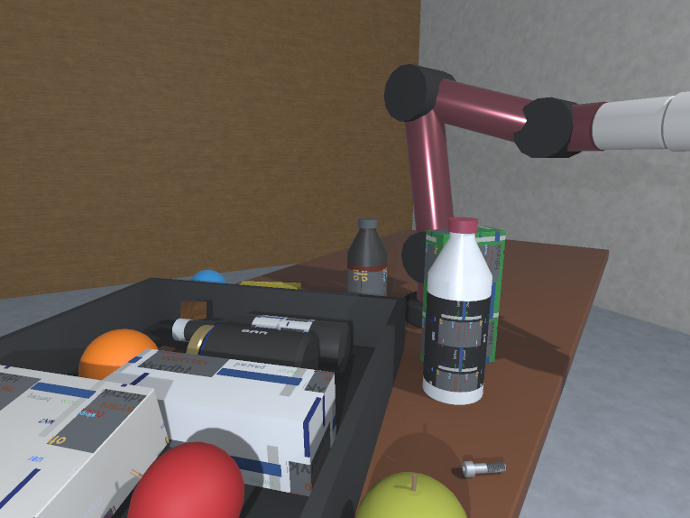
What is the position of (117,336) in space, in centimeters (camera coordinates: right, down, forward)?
(-23.3, 7.9, 45.4)

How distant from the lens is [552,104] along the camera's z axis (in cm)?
57.9

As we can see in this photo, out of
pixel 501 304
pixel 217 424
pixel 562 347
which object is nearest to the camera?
pixel 217 424

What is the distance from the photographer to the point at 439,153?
0.661m

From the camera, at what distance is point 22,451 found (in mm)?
286

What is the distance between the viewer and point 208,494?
0.874ft

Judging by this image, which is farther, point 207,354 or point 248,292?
point 248,292

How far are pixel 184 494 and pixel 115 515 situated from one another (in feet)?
0.364

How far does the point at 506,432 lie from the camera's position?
431 mm

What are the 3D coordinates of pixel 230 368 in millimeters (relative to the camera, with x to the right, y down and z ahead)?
(-104, 100, 401)

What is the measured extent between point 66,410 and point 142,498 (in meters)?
0.104

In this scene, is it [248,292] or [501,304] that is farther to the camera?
[501,304]

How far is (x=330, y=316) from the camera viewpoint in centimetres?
62.0

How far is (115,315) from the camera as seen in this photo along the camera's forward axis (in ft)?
2.004

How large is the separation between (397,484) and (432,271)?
0.245 metres

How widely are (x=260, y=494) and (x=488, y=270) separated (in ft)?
0.991

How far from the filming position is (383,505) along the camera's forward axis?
0.261m
